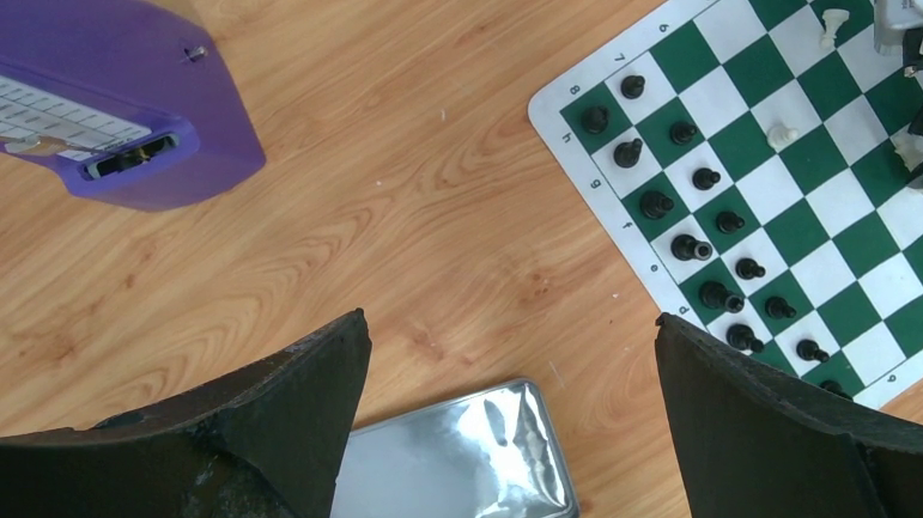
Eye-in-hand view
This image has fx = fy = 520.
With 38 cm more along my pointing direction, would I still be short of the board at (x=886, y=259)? No
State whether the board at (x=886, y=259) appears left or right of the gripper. Right
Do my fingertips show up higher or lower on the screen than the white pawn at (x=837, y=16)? Lower
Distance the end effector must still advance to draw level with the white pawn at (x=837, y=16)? Approx. 26.6 cm
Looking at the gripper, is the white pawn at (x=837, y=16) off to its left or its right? Right
